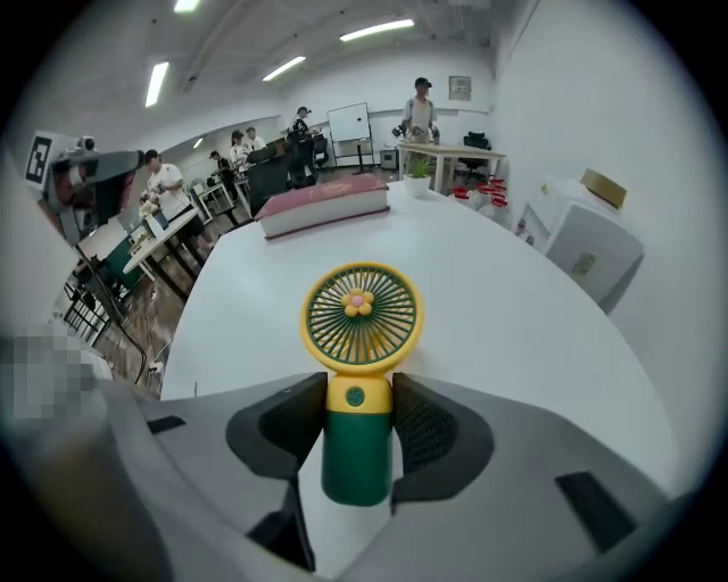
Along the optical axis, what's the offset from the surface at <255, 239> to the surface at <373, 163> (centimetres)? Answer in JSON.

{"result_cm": 379.9}

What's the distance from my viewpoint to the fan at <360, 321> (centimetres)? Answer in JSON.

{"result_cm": 10.5}

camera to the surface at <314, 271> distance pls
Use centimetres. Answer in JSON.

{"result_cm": 24.5}

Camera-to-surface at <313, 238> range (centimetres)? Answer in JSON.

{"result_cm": 30.9}

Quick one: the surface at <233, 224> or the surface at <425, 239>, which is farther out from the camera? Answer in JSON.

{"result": "surface at <233, 224>"}

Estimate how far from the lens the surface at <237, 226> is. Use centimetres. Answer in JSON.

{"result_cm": 137.9}

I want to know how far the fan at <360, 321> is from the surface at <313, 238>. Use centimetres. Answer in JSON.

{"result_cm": 24.9}

